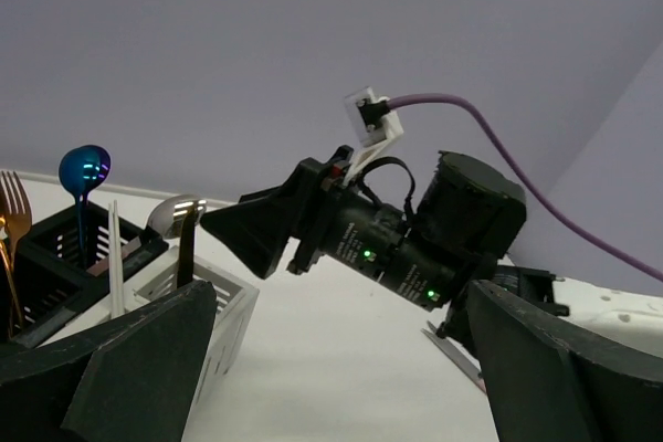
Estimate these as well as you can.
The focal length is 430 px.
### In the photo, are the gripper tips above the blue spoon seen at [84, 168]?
no

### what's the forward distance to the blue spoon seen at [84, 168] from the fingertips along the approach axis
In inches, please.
10.2 inches

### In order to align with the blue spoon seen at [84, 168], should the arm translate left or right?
left

